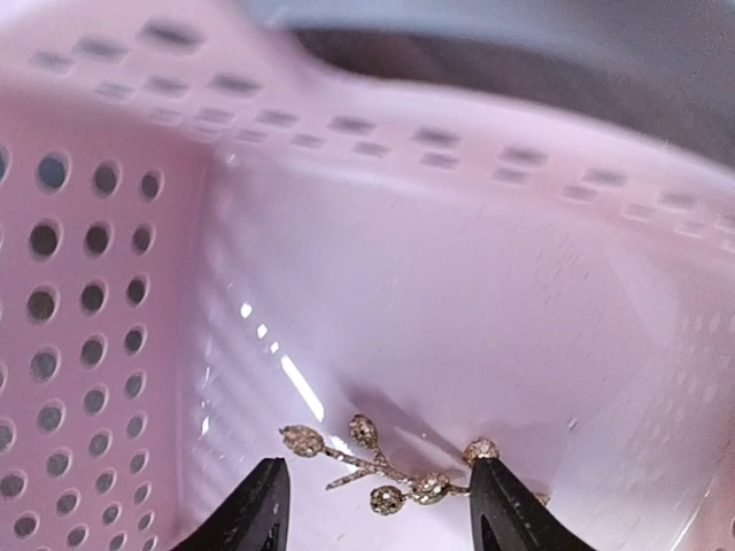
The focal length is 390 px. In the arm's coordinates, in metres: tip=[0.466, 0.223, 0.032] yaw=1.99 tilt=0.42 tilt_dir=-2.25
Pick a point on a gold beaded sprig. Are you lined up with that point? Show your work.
Gold beaded sprig: pixel (430, 488)
Where the gripper would land: (389, 456)
Offset right in the picture ~ 0.012 m
Offset up in the picture ~ -0.009 m
Picture right, in the arm's axes = (cos(yaw), sin(yaw)) = (cos(1.99), sin(1.99)) = (-0.407, 0.913)
Picture up, in the arm's axes = (-sin(yaw), cos(yaw)) = (-0.913, -0.407)
Move = offset right * picture right + offset up * picture up = 0.012 * (-0.407, 0.913) + (-0.009) * (-0.913, -0.407) = (0.003, 0.015) m
Goal = tip + move = (0.466, 0.223) + (0.003, 0.015) = (0.469, 0.238) m
Length of the move = sqrt(0.003**2 + 0.015**2) = 0.015 m
Lined up (within 0.02 m)? 0.015 < 0.02, so yes
